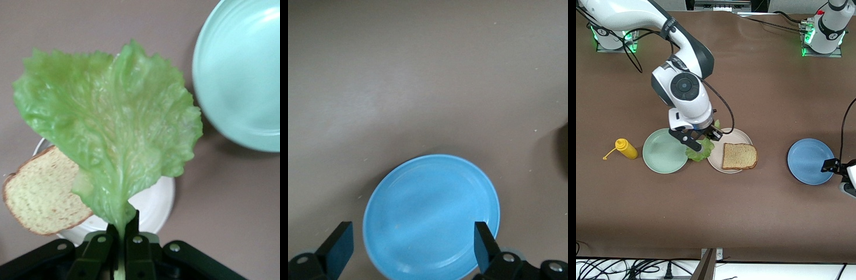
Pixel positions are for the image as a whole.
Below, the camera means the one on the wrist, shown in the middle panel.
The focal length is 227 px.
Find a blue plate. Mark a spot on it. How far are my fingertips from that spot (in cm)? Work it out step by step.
Where the fingertips would meet: pixel (414, 227), depth ≈ 16.4 cm
Blue plate: pixel (431, 216), depth ≈ 33.7 cm
Ahead = object depth - fingertip depth = 33.7 - 16.4 = 17.3 cm
Right of the fingertips ≈ 1.6 cm
Down from the fingertips ≈ 4.8 cm
Straight-line distance = √(ahead² + right² + down²) = √(17.3² + 1.6² + 4.8²) = 18.0 cm
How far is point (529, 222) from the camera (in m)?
0.386
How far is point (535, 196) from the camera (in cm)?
38.3
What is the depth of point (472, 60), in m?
0.337
